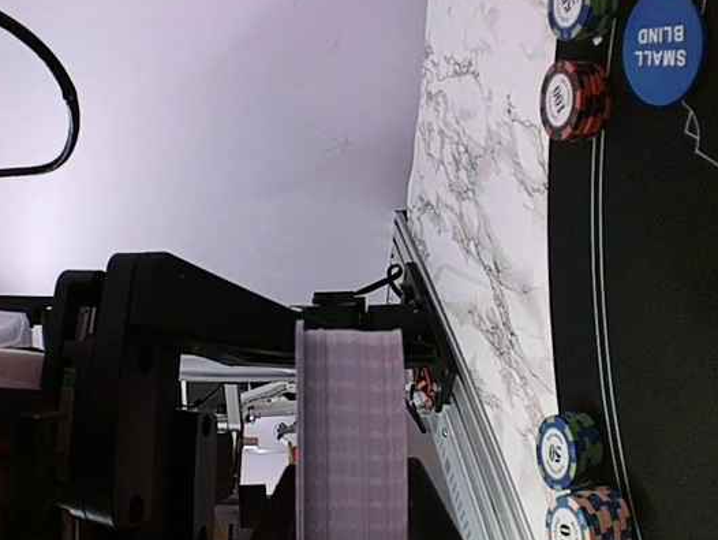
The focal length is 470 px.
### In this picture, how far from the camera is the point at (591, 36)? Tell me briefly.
The point at (591, 36) is at a depth of 18.5 cm.

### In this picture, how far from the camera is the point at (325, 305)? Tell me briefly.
The point at (325, 305) is at a depth of 48.4 cm.

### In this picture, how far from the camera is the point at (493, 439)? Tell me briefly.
The point at (493, 439) is at a depth of 33.9 cm.

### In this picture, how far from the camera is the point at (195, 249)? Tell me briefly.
The point at (195, 249) is at a depth of 69.5 cm.

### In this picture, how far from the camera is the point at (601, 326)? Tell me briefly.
The point at (601, 326) is at a depth of 20.5 cm.

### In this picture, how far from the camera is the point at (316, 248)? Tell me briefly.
The point at (316, 248) is at a depth of 71.5 cm.

